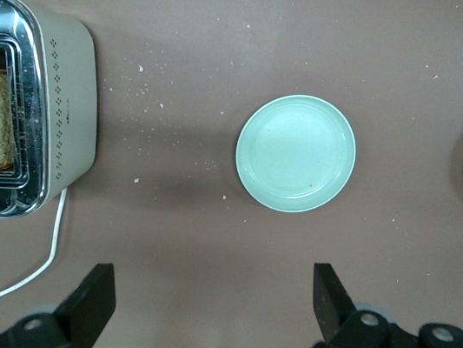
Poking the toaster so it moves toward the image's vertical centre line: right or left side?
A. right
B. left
B
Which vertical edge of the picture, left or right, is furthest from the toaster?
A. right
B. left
A
